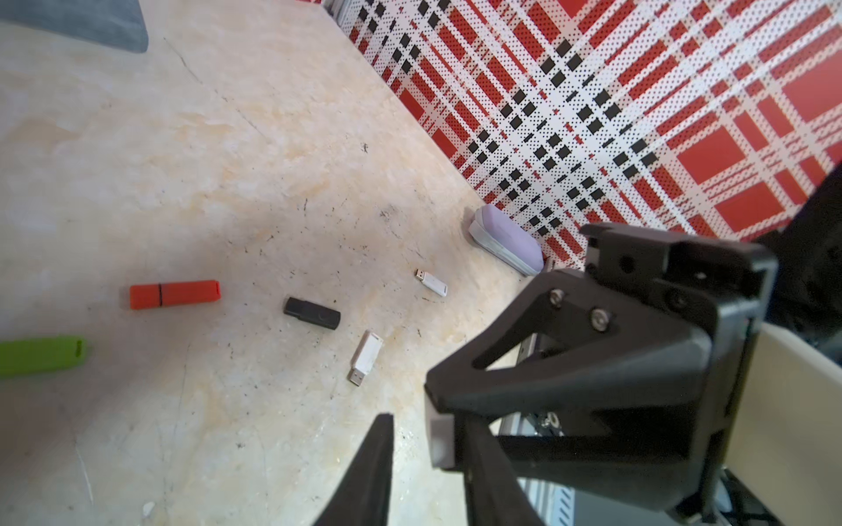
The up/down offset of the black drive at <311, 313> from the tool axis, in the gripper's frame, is 90 millimetres down.
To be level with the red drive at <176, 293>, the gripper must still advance 137 millimetres.
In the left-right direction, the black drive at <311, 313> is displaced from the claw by 114 millimetres left.
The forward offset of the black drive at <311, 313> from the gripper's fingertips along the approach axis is 178 millimetres.
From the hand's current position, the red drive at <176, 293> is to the left.
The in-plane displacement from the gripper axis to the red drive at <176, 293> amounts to 200 millimetres left and 41 millimetres down.
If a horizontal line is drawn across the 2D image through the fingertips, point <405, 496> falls below it.
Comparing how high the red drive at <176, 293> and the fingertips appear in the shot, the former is higher.
